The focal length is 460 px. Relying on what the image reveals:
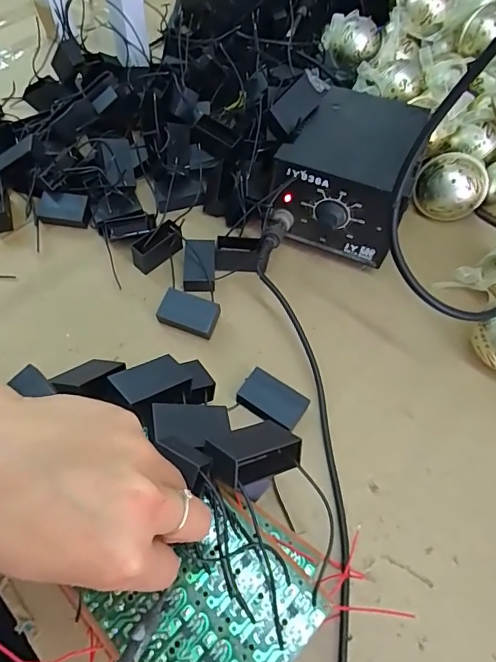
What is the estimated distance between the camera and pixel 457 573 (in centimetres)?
32.2

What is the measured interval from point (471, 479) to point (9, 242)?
0.44 meters

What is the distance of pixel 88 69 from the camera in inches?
20.67

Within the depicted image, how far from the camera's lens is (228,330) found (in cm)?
39.9

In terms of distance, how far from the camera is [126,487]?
0.571 ft

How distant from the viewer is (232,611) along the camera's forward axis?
24.6 cm

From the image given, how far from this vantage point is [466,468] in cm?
35.6

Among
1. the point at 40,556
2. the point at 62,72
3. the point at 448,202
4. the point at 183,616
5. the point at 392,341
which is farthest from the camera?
the point at 62,72

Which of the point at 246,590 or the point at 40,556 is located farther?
the point at 246,590

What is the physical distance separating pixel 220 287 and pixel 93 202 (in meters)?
0.15

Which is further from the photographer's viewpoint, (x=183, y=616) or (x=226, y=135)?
(x=226, y=135)

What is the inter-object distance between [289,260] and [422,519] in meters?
0.24

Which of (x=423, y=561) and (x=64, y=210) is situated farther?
(x=64, y=210)

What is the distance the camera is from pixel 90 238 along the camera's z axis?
44.0cm

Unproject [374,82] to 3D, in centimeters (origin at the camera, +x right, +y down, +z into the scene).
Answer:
(13.8, -27.8, 52.6)

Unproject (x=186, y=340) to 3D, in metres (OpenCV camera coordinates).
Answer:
(-0.055, 0.007, 0.395)

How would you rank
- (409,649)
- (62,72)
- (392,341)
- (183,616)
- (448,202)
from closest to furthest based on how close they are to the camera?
(183,616) < (409,649) < (392,341) < (448,202) < (62,72)

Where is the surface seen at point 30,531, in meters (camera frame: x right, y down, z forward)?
(-0.080, 0.073, 0.165)

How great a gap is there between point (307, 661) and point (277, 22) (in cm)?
66.8

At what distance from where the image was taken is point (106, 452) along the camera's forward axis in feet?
0.60

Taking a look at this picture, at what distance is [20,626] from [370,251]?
38.0 centimetres

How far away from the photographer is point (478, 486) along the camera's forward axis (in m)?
0.35

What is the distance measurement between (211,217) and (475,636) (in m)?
0.39
